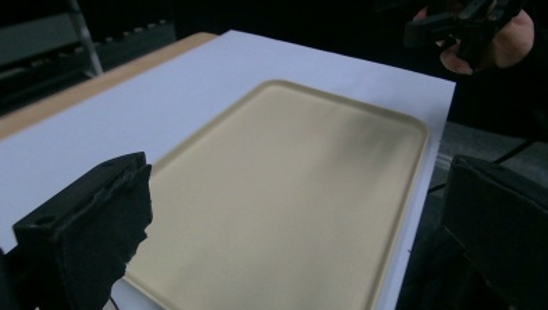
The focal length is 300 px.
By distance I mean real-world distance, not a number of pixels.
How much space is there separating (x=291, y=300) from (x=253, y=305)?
30 millimetres

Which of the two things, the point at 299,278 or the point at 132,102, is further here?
the point at 132,102

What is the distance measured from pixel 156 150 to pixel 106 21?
226.0cm

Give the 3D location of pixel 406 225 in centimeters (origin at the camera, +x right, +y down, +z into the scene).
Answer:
(13.3, 7.1, 30.4)

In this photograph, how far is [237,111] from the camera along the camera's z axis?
453 mm

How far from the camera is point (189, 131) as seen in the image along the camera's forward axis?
418 mm

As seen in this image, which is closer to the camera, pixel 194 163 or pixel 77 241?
pixel 77 241

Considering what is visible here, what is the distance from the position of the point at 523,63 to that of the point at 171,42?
235.9 cm

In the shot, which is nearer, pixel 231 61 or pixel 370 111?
pixel 370 111

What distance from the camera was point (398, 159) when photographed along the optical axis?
1.254ft

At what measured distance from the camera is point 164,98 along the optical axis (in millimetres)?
484

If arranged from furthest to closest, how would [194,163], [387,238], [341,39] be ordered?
[341,39]
[194,163]
[387,238]

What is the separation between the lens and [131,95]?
48.8 cm

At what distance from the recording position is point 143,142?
395mm

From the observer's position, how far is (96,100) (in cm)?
47.3

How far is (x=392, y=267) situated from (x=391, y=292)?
0.024 metres

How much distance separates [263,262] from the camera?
269 mm

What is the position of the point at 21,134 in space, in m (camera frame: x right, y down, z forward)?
(-0.344, -0.028, 0.400)

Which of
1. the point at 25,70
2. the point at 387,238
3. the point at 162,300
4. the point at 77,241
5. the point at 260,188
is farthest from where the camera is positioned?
the point at 25,70

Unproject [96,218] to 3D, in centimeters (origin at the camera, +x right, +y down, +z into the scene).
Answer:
(-3.9, 1.4, 6.6)

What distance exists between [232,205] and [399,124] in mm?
274

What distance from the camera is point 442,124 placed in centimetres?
44.7

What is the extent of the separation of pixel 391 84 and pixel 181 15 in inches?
48.98
